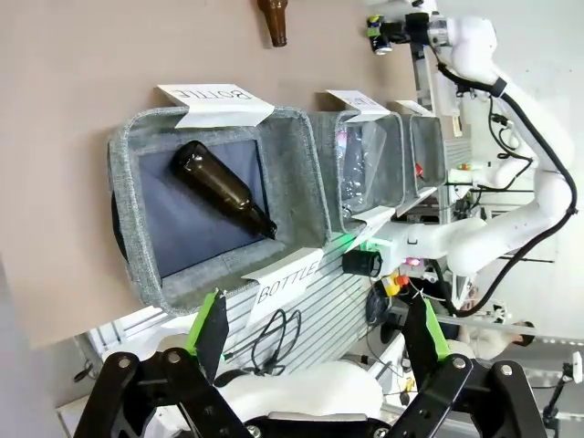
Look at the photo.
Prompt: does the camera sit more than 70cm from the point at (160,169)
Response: nope

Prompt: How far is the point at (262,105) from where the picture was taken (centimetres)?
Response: approximately 42.5cm

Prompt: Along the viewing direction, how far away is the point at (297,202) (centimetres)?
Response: approximately 53.8cm

